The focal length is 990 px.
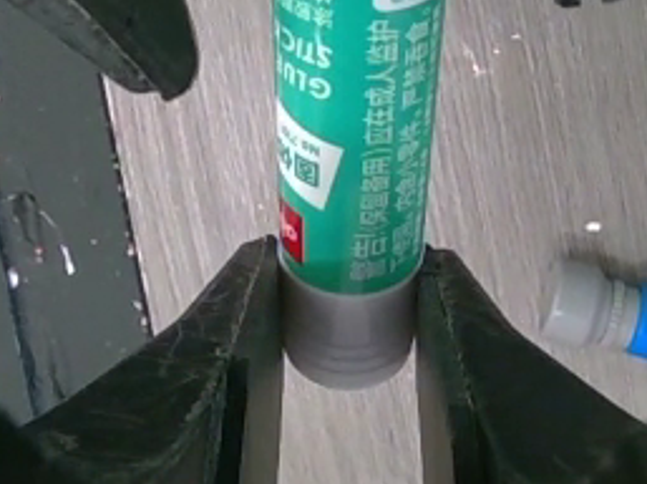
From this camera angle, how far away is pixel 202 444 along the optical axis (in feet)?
0.258

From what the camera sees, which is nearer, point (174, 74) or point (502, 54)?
point (174, 74)

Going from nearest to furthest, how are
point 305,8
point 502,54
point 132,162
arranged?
point 305,8, point 502,54, point 132,162

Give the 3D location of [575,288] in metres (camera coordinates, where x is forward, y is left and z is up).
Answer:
(0.362, -0.093, -0.017)

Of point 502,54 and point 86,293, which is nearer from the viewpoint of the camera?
point 502,54

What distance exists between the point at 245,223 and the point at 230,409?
1.068 ft

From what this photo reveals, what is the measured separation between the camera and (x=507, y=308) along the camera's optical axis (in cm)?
39.8

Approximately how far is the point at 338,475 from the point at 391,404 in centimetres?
3.9

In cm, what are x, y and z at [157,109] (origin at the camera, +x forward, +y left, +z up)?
(41.4, 6.9, 5.6)

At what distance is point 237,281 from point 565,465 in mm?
63

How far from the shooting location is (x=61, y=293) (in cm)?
43.8

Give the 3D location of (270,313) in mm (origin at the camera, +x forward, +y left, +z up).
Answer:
(124, 6, -9)

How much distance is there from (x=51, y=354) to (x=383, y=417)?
149 mm

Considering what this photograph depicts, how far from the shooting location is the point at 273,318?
12.7 cm

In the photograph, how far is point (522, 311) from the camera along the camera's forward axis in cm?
39.7

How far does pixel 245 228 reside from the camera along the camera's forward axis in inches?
16.35

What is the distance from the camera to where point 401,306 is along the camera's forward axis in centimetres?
13.6

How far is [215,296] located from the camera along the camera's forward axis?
12.0 cm

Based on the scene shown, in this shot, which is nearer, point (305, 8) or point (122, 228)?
point (305, 8)

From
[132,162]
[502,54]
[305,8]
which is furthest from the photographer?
[132,162]

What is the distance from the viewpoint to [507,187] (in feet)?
1.276

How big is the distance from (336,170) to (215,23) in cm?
30.2

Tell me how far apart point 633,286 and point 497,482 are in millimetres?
321
